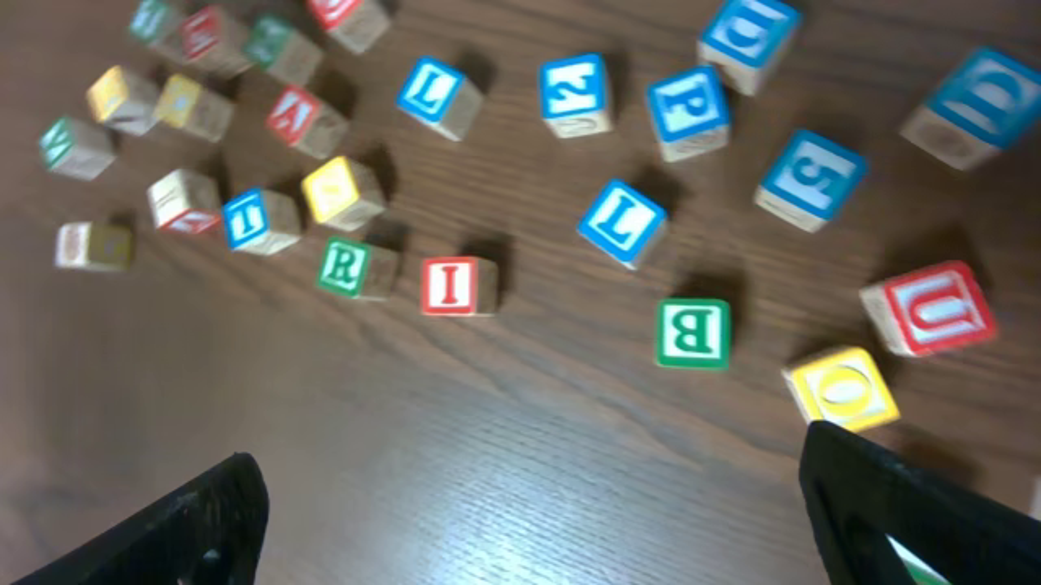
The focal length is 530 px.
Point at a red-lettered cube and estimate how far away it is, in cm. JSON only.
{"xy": [461, 278], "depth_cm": 27.0}
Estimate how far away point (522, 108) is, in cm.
29.8
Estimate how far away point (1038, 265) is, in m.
0.22
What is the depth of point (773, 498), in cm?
24.3
